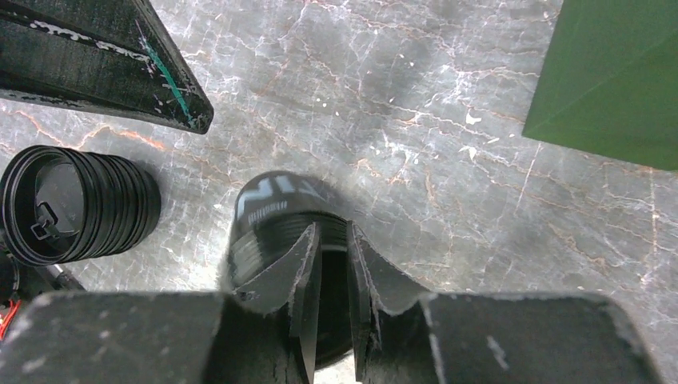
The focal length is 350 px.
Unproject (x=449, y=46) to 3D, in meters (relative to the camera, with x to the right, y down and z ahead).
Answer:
(0.088, -0.114, 0.269)

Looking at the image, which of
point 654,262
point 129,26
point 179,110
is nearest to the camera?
point 129,26

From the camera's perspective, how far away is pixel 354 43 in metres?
0.287

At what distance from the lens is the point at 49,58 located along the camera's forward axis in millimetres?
112

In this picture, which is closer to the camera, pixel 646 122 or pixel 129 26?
pixel 129 26

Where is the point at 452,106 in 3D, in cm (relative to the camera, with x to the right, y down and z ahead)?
(8.9, -6.8, 26.7)

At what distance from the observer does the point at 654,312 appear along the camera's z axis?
0.766ft

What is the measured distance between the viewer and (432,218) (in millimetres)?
269

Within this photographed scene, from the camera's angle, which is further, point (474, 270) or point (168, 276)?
point (168, 276)

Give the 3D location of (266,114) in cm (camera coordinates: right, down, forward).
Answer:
(-6.2, -6.9, 30.4)

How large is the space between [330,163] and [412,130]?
71 millimetres

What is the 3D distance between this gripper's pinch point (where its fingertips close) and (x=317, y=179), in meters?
0.145

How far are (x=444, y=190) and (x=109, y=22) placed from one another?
22.7 centimetres

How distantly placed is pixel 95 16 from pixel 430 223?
0.233 m

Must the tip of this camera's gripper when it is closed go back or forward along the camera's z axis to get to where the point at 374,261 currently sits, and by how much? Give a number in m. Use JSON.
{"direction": "back", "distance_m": 0.049}

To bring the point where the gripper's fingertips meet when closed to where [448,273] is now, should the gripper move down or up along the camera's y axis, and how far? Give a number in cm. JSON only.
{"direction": "down", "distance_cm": 4.5}

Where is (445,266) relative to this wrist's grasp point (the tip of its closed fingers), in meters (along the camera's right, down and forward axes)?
(0.085, 0.039, 0.116)

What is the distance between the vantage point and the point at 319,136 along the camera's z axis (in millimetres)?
292

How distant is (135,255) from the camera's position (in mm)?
333

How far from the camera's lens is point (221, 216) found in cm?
31.2

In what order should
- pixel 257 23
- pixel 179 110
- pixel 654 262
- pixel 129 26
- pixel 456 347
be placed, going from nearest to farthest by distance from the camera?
pixel 456 347 < pixel 129 26 < pixel 179 110 < pixel 654 262 < pixel 257 23

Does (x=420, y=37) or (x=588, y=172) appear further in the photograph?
(x=420, y=37)

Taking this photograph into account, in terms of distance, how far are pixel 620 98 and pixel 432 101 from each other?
0.138 m

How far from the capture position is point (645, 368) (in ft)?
0.099

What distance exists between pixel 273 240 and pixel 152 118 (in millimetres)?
78

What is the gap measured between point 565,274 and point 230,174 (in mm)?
278

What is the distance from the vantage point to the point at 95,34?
11.6cm
